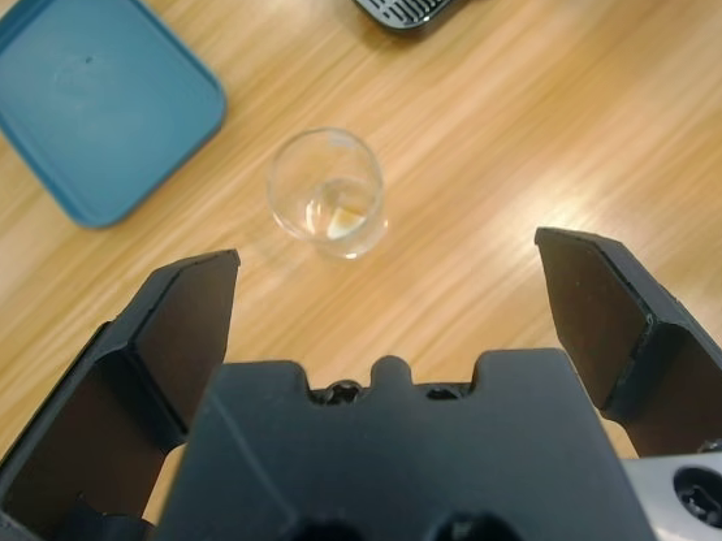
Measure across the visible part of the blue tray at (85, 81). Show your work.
Real size ≈ 16.8 cm
Opposite edges: (21, 155), (161, 24)
Apparent size = √((161 - 21)² + (155 - 24)²) = 192 px
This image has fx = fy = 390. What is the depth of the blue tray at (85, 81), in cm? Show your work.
Depth = focal length · real size / apparent size = 390 · 16.8 / 192 = 34.1 cm
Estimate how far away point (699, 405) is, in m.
0.069
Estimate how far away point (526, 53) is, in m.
0.315
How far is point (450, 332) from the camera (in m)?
0.300
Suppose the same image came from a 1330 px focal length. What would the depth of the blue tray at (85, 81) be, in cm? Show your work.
Depth = focal length · real size / apparent size = 1330 · 16.8 / 192 = 116.4 cm
